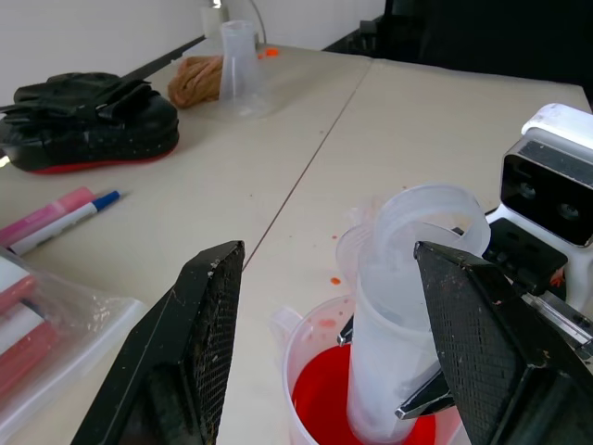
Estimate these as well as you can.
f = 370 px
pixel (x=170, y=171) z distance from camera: 47.4 centimeters
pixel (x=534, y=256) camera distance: 15.9 centimeters
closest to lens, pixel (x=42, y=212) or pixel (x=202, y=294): pixel (x=202, y=294)
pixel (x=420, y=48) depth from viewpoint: 78.2 centimeters
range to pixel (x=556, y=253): 15.9 centimeters
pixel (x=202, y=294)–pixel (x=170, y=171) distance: 43.7 centimeters
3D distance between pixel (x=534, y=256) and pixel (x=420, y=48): 75.4 centimeters
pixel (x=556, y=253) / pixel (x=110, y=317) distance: 30.4 centimeters
